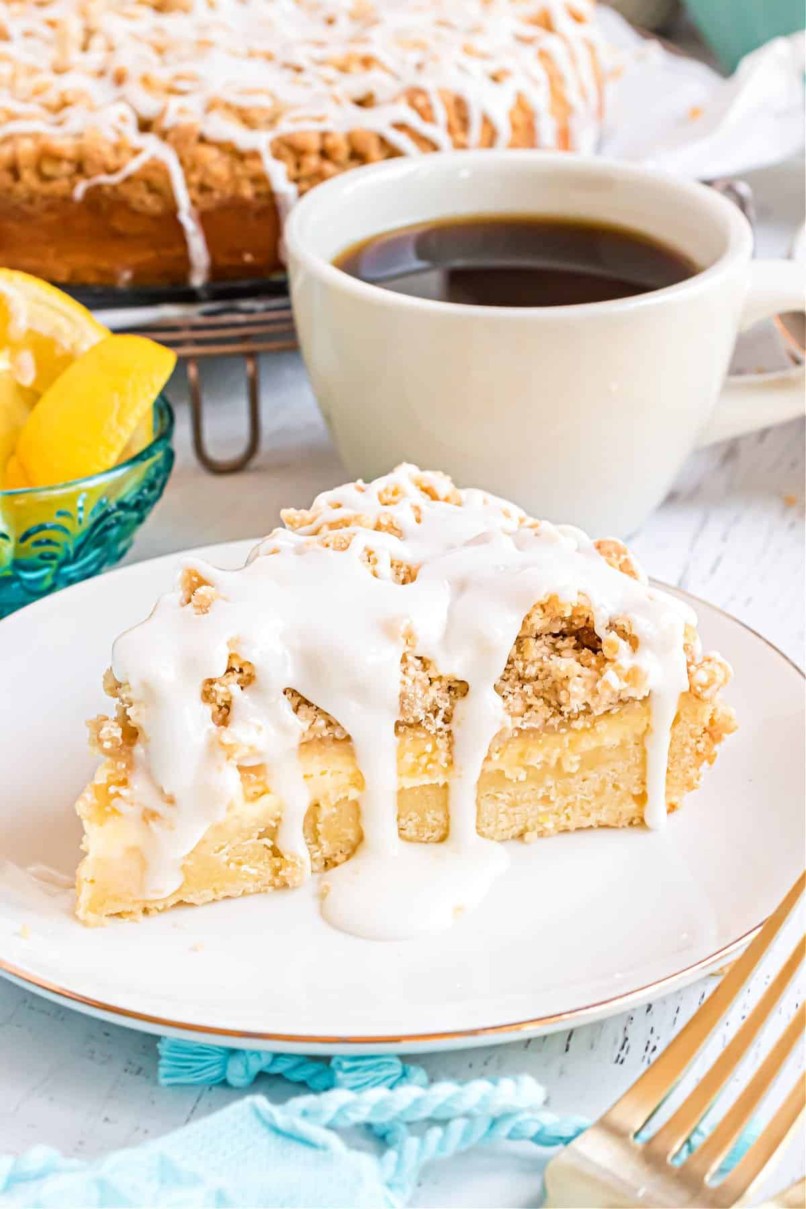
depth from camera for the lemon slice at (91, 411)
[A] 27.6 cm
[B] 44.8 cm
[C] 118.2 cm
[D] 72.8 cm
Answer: [B] 44.8 cm
